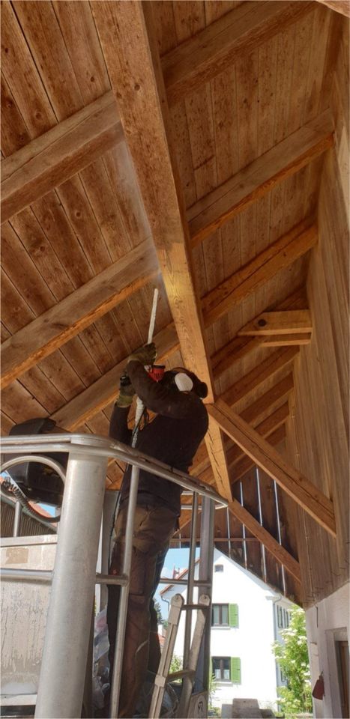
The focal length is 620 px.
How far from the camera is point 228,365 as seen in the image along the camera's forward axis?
534 cm

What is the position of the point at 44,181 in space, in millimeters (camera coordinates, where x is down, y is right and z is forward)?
(-692, -507, 2416)

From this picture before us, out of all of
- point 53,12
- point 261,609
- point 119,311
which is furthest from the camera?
point 261,609

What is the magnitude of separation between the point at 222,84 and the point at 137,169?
86 cm

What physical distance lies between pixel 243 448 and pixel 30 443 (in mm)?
3453

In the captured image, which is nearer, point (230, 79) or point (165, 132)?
point (165, 132)

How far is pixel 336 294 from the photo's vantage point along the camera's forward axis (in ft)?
12.5

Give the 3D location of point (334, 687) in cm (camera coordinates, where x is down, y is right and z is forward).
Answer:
(260, 126, 491)

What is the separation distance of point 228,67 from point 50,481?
200cm

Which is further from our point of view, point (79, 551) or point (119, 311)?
point (119, 311)

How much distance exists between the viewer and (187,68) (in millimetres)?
2514

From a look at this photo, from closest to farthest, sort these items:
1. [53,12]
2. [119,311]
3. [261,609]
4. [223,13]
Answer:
1. [53,12]
2. [223,13]
3. [119,311]
4. [261,609]

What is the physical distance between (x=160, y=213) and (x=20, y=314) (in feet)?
3.35

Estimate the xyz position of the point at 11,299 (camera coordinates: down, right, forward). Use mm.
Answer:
(-302, -829, 3152)

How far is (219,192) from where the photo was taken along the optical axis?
3.41 metres

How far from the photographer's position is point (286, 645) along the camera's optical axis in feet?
33.0

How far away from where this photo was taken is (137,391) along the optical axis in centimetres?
245

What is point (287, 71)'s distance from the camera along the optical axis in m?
3.20

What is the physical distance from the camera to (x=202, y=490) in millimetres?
2119

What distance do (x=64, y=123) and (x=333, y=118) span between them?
180cm

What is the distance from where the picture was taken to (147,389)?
240cm

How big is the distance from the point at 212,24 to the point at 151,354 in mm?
1430

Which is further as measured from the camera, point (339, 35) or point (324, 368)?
point (324, 368)
